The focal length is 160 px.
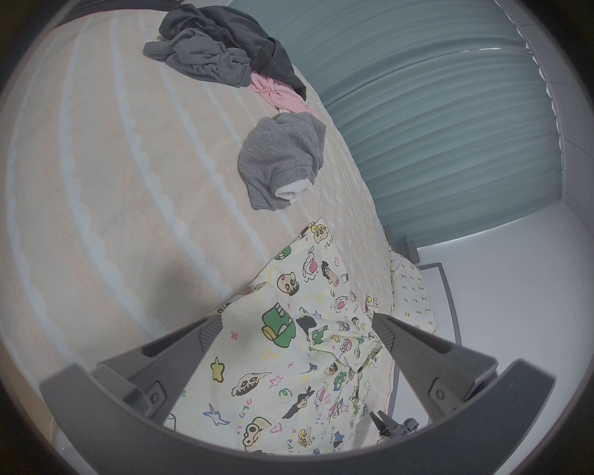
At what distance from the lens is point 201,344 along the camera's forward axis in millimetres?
69

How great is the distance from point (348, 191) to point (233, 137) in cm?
56.3

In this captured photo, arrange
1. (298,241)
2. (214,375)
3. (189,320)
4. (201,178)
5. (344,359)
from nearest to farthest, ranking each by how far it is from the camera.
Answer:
1. (214,375)
2. (189,320)
3. (201,178)
4. (298,241)
5. (344,359)

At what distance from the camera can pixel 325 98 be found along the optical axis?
1.063m

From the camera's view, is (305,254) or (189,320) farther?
(305,254)

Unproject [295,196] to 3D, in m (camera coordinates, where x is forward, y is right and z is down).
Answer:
(0.273, 0.000, -0.071)

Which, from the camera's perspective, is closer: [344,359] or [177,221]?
[177,221]

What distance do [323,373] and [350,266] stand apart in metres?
0.295

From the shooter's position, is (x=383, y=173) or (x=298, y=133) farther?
(x=383, y=173)

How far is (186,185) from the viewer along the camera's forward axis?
15.6 cm

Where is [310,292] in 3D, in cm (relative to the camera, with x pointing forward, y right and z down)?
(26.8, 2.5, 9.4)

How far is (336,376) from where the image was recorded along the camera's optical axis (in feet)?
0.888

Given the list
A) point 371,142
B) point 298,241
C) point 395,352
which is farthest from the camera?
point 371,142

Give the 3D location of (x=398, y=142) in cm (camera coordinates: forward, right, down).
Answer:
(107.7, 85.1, -79.1)

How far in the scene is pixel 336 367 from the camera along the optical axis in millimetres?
278

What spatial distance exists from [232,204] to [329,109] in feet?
4.691

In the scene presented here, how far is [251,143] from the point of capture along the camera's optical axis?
0.704 feet

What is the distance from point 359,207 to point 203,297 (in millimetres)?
772

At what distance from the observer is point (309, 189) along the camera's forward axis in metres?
0.373

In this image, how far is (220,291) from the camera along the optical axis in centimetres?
15.9

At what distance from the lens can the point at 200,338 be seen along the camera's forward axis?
0.069 meters

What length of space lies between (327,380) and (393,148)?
155.4cm
